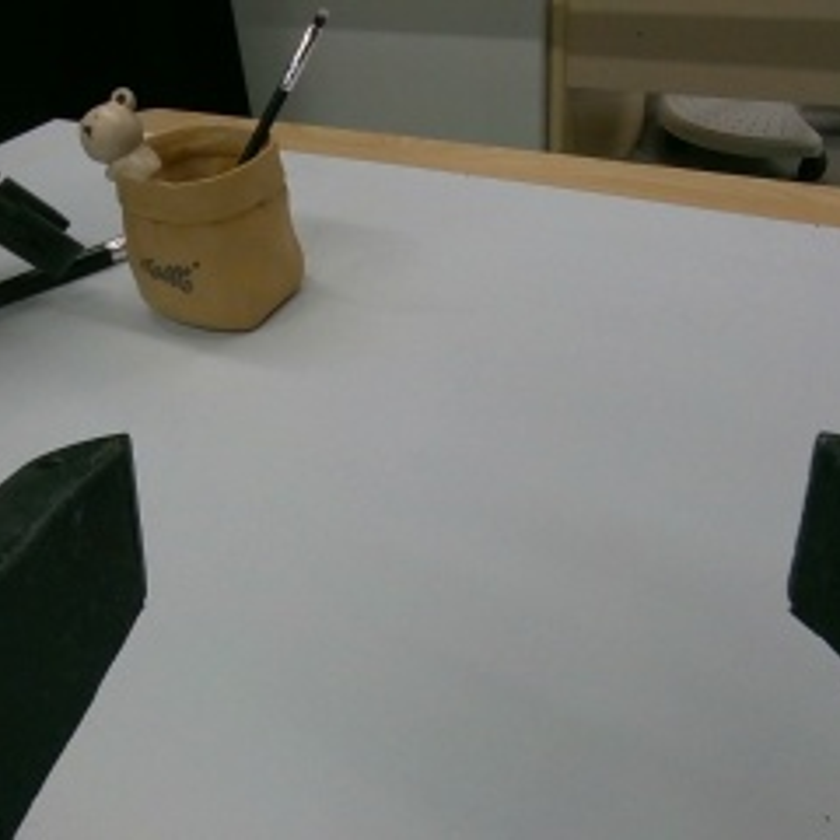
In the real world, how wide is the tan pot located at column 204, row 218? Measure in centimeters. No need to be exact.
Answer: The tan pot located at column 204, row 218 has a width of 8 cm.
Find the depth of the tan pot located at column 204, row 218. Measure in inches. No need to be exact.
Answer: The tan pot located at column 204, row 218 lies at roughly 13 in from the camera.
